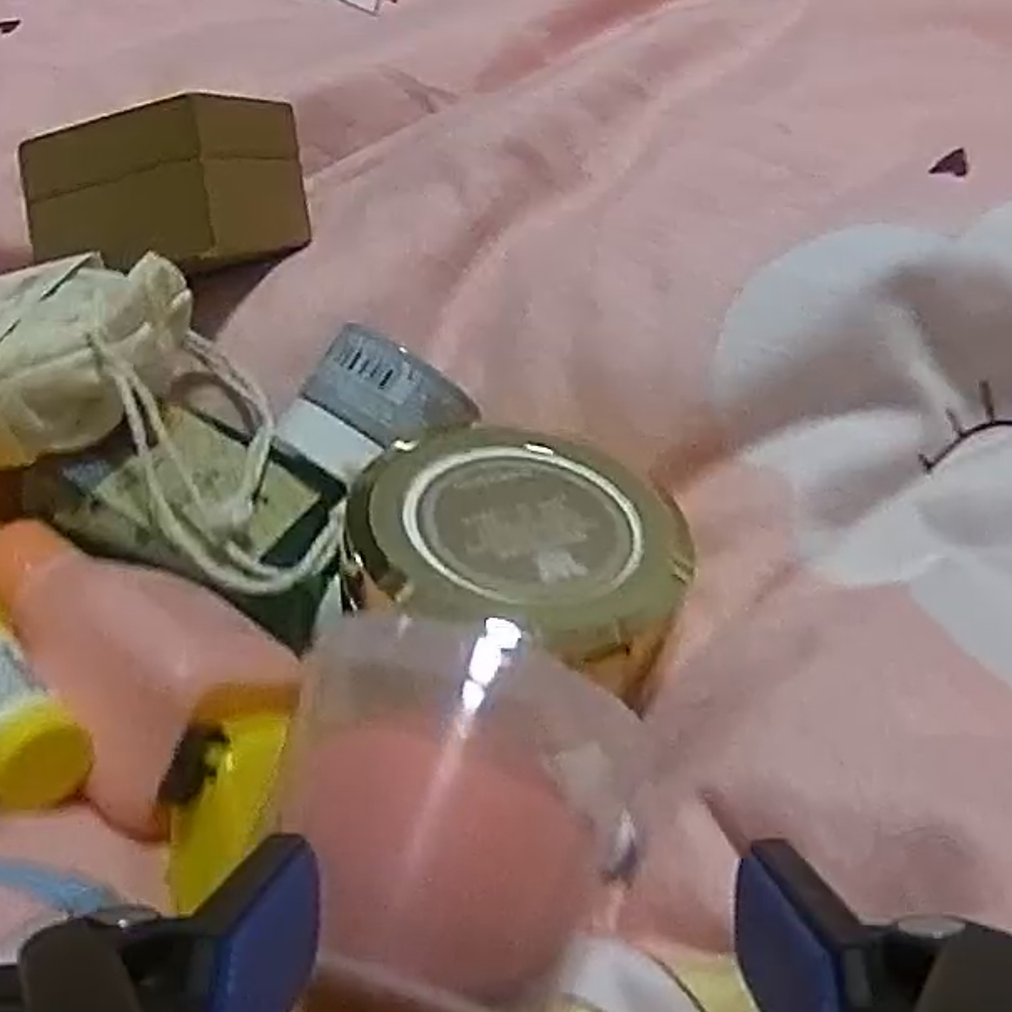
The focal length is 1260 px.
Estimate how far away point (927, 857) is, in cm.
19.5
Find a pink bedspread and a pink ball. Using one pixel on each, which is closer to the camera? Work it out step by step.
Pink bedspread: at (907, 70), depth: about 32.6 cm
Pink ball: at (453, 855), depth: about 19.7 cm
Comparison: 19.7 < 32.6
Answer: pink ball
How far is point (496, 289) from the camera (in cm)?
32.0
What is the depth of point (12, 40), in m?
0.410
